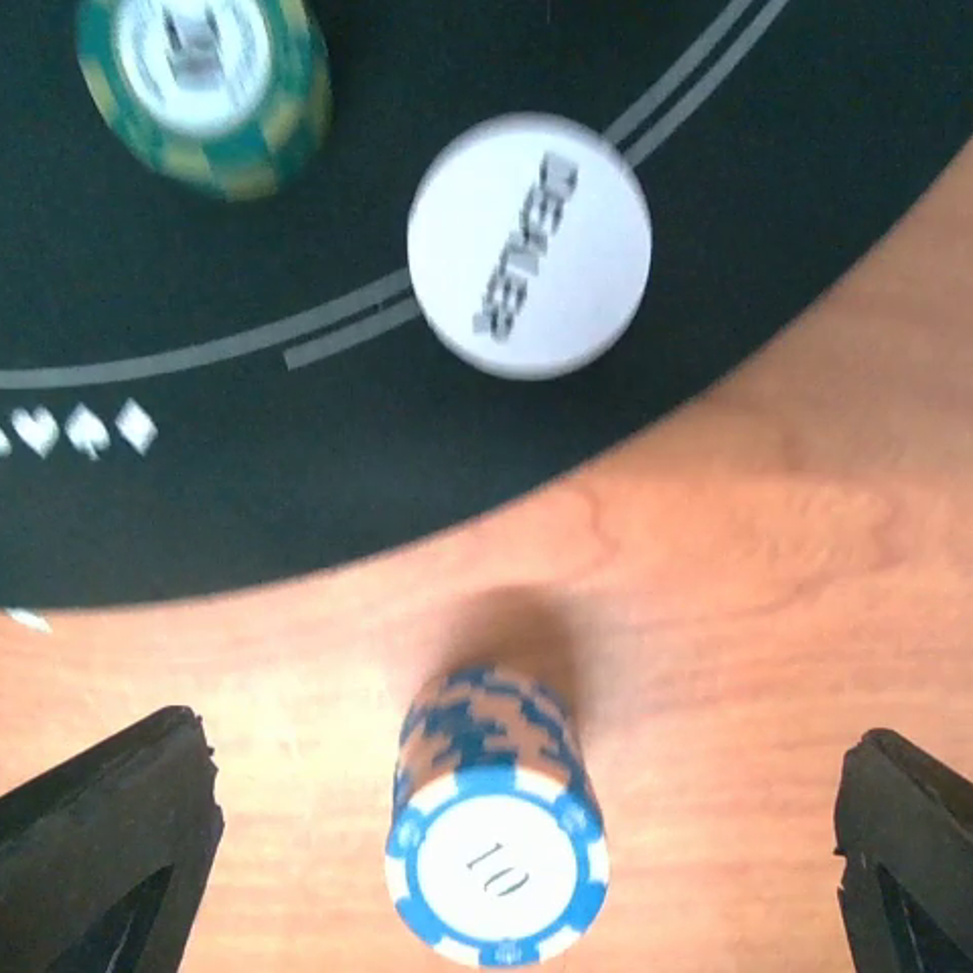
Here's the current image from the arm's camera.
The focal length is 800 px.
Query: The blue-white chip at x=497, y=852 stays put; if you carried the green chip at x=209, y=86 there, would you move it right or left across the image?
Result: right
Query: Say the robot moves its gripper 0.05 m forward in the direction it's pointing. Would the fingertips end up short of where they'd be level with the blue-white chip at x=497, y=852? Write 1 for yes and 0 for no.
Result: 0
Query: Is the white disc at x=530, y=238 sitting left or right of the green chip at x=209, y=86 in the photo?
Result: right
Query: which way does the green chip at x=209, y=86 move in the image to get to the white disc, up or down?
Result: down
